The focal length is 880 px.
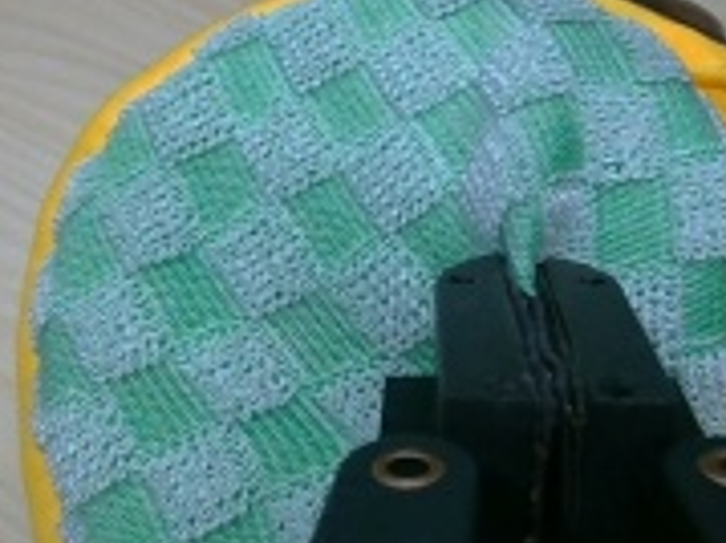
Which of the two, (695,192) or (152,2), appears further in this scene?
(152,2)

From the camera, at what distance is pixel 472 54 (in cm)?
13.6

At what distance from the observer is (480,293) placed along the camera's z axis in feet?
0.32

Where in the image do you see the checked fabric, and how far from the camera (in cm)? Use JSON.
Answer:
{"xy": [318, 253], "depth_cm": 13.0}

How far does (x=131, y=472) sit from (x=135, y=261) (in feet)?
0.11

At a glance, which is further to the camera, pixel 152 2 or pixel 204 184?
pixel 152 2

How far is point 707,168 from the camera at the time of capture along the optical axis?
0.399 feet

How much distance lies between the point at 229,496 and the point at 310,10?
3.22 inches

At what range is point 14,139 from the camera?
12.57 inches

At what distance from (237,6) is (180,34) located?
28 millimetres

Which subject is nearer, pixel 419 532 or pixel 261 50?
pixel 419 532

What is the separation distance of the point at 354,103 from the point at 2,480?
0.539ft

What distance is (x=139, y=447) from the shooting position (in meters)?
0.13

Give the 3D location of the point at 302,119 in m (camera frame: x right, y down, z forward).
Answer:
(-0.009, -0.024, 0.140)

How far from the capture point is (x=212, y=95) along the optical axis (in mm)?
149

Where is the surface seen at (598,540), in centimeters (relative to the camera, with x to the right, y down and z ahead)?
(2.1, 2.4, 7.6)

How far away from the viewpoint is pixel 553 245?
0.12 m

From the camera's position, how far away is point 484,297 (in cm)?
9.7
